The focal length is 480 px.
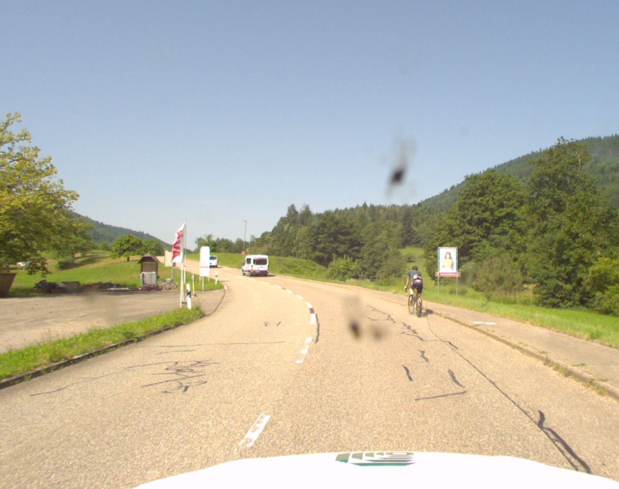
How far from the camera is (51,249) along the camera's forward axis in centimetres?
3348

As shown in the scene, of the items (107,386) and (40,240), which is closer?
(107,386)

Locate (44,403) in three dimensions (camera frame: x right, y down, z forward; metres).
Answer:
(-3.26, 1.98, 6.41)

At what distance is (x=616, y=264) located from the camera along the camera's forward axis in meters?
35.6

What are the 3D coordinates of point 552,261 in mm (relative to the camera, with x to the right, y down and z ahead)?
(24388, 1714, 45219)

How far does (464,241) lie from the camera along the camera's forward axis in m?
74.8

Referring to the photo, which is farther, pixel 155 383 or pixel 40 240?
pixel 40 240

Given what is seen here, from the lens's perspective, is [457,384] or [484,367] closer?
[457,384]

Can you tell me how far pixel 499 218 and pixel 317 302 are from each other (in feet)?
198

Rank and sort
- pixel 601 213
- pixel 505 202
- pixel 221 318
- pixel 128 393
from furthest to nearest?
pixel 505 202 → pixel 601 213 → pixel 221 318 → pixel 128 393

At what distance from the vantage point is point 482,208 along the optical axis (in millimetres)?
71145

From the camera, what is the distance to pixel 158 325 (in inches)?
536

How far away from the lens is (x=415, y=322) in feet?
44.6

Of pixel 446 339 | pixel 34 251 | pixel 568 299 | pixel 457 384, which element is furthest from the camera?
pixel 568 299

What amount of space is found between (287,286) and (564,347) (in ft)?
106

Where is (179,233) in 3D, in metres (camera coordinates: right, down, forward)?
(-10.33, -0.79, 41.52)

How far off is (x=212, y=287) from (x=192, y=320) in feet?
77.7

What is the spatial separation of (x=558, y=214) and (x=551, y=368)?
4587 centimetres

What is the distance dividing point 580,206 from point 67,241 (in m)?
43.3

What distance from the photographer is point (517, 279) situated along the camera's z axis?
202ft

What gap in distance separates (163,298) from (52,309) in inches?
352

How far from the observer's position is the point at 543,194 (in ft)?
158

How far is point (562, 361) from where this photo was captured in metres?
6.85
